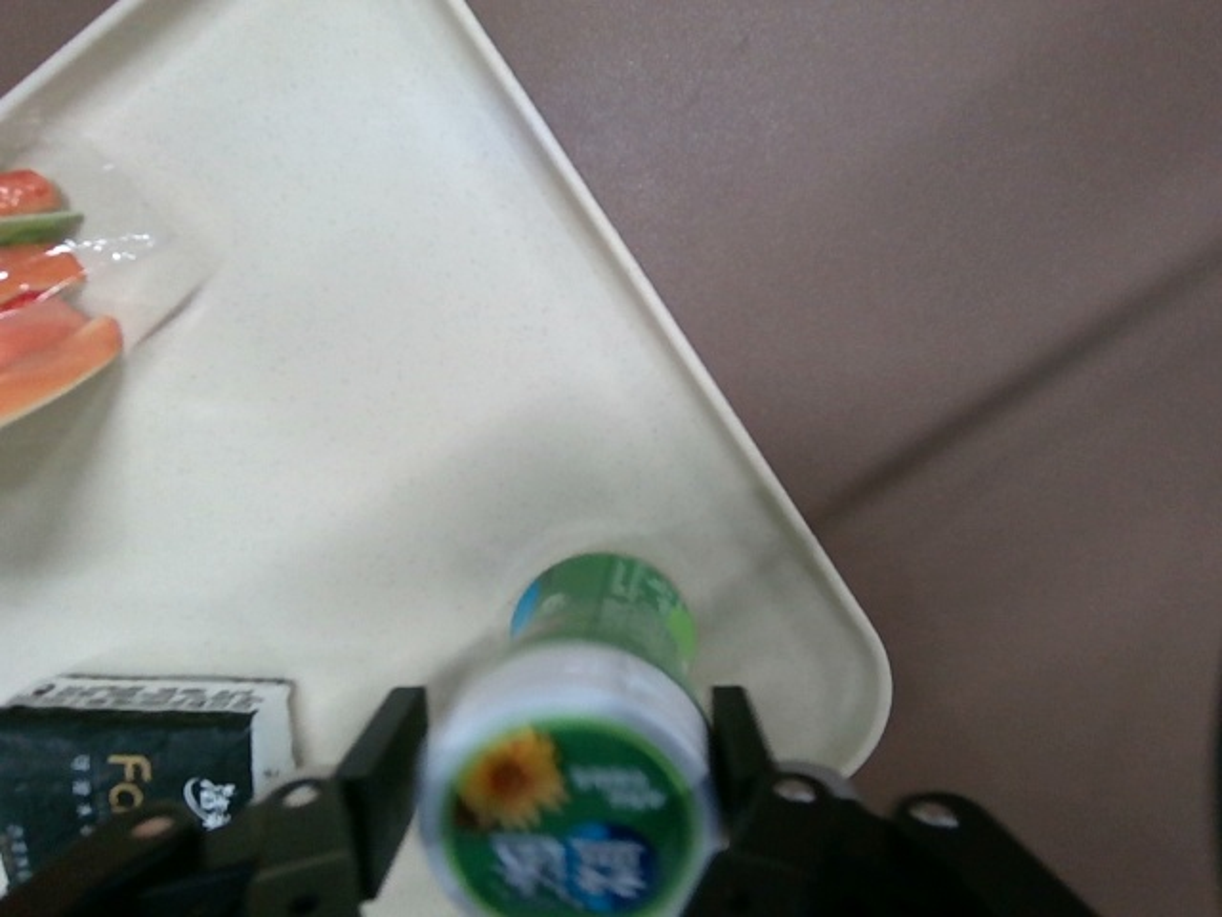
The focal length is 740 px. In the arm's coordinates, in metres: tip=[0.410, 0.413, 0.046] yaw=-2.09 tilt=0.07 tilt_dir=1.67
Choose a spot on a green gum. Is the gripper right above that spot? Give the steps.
Green gum: at (571, 818)
Spot straight below the gripper: (573, 712)
Offset right in the image: about 0.004 m
Offset up in the image: about -0.002 m
Image right, in the arm's axes = (cos(yaw), sin(yaw)) = (cos(-2.09), sin(-2.09)) = (-0.496, -0.868)
Image up, in the arm's axes = (-sin(yaw), cos(yaw)) = (0.868, -0.496)
Move = offset right * image right + offset up * image up = 0.004 * (-0.496, -0.868) + (-0.002) * (0.868, -0.496) = (-0.004, -0.002) m
Goal = tip + move = (0.410, 0.413) + (-0.004, -0.002) = (0.406, 0.411) m
Length of the move = sqrt((-0.004)^2 + (-0.002)^2) = 0.004 m
Lined up (within 0.02 m)? 0.004 < 0.02, so yes
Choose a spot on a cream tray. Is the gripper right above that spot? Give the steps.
Cream tray: at (382, 344)
Spot straight below the gripper: (573, 712)
Offset right in the image: about -0.054 m
Offset up in the image: about 0.078 m
Image right, in the arm's axes = (cos(yaw), sin(yaw)) = (cos(-2.09), sin(-2.09)) = (-0.496, -0.868)
Image up, in the arm's axes = (-sin(yaw), cos(yaw)) = (0.868, -0.496)
Move = offset right * image right + offset up * image up = -0.054 * (-0.496, -0.868) + 0.078 * (0.868, -0.496) = (0.094, 0.008) m
Goal = tip + move = (0.410, 0.413) + (0.094, 0.008) = (0.504, 0.421) m
Length of the move = sqrt(0.094^2 + 0.008^2) = 0.094 m
Lined up (within 0.02 m)? 0.094 >= 0.02, so no
